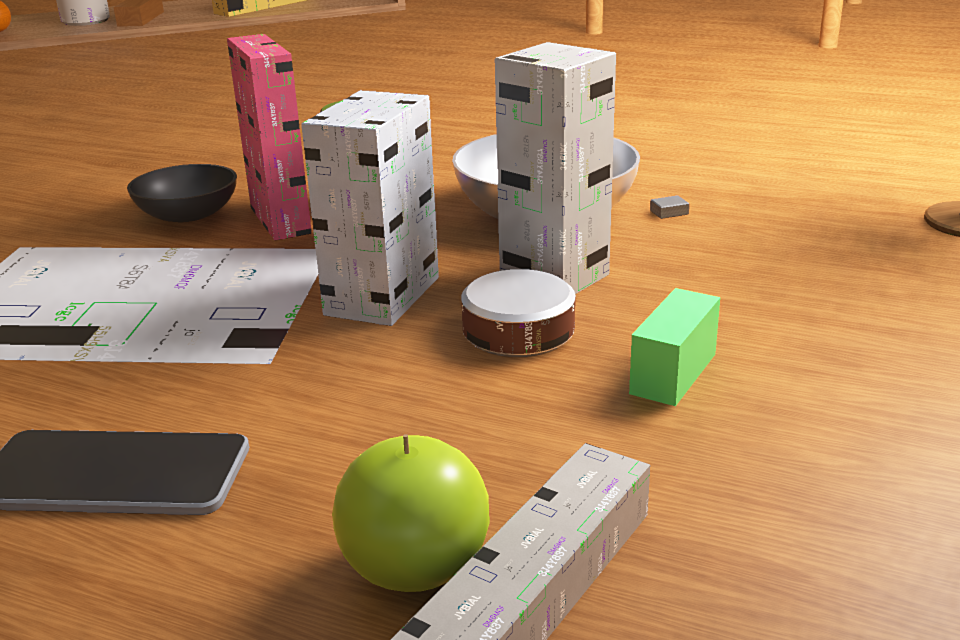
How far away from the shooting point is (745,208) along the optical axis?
0.984 m

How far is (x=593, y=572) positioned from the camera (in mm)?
522

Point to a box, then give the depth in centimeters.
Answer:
(372, 204), 74.3 centimeters

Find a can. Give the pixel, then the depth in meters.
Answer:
(518, 312), 0.725 meters

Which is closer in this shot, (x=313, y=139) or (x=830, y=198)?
(x=313, y=139)

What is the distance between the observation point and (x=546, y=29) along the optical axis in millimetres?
1753

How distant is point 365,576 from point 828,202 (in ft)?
2.212

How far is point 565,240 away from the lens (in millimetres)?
793

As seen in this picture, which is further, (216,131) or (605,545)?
(216,131)

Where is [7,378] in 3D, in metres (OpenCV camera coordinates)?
(-0.341, 0.042, 0.733)

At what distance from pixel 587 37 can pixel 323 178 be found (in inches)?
41.27

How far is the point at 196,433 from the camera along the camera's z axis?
0.647 meters

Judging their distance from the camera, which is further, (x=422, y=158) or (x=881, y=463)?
(x=422, y=158)

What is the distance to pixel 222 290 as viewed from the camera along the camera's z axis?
0.854 m

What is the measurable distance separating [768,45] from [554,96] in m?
0.977

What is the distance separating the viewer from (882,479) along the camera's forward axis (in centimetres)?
59.6

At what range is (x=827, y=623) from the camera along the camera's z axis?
1.625ft

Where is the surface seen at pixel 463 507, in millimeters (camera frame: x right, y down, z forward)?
(-8, 91, 495)

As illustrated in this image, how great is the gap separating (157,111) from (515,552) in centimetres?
105.1
